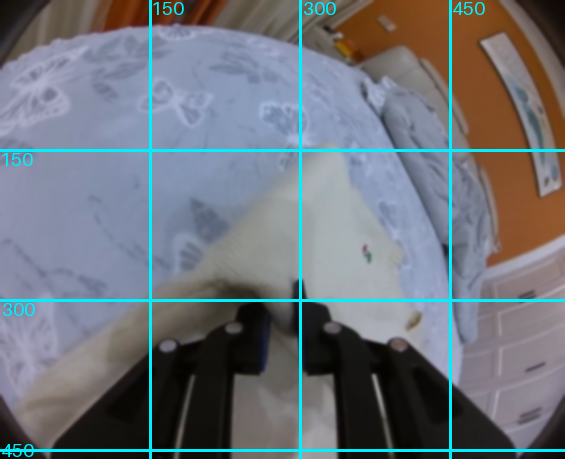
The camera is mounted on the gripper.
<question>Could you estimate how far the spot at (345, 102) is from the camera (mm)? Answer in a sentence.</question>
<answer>The spot at (345, 102) sits about 418 millimetres away.</answer>
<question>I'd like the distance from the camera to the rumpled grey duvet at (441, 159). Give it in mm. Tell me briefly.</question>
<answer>Roughly 734 millimetres from the viewpoint.</answer>
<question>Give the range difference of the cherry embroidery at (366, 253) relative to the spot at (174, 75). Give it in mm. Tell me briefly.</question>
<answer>Roughly 88 millimetres farther from the camera.</answer>
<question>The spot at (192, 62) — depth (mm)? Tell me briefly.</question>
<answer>Roughly 161 millimetres from the viewpoint.</answer>
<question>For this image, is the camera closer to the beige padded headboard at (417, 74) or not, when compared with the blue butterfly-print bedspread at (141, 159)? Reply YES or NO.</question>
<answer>NO</answer>
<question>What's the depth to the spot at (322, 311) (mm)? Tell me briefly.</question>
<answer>About 92 millimetres from the camera.</answer>
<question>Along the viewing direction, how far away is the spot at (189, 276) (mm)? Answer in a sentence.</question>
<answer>The camera is 112 millimetres from the spot at (189, 276).</answer>
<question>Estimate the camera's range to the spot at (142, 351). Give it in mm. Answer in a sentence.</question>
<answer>It's roughly 80 millimetres from the lens.</answer>
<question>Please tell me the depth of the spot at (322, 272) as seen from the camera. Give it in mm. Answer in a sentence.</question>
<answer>The spot at (322, 272) sits about 177 millimetres away.</answer>
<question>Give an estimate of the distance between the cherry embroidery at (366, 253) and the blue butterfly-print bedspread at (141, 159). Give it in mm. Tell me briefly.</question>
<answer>Straight line: 230 millimetres.</answer>
